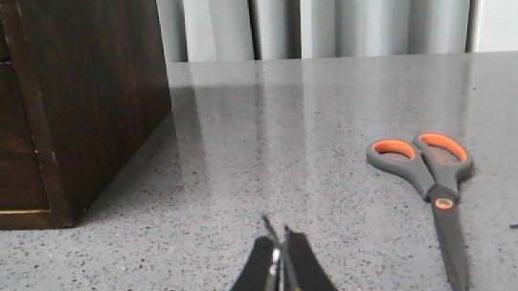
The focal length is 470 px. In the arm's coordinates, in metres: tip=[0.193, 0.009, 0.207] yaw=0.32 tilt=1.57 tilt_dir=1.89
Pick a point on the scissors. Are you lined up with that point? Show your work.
Scissors: pixel (436, 194)
Spot straight below the gripper: below the image
Offset right in the image ~ 0.101 m
Offset up in the image ~ 0.183 m
Image right, in the arm's axes = (cos(yaw), sin(yaw)) = (cos(0.32), sin(0.32)) = (0.949, 0.315)
Image up, in the arm's axes = (-sin(yaw), cos(yaw)) = (-0.315, 0.949)
Move = offset right * image right + offset up * image up = 0.101 * (0.949, 0.315) + 0.183 * (-0.315, 0.949) = (0.038, 0.205) m
Target = tip + move = (0.193, 0.009) + (0.038, 0.205) = (0.231, 0.214) m
Length of the move = sqrt(0.038**2 + 0.205**2) = 0.208 m
Lined up (within 0.02 m)? 0.208 >= 0.02, so no
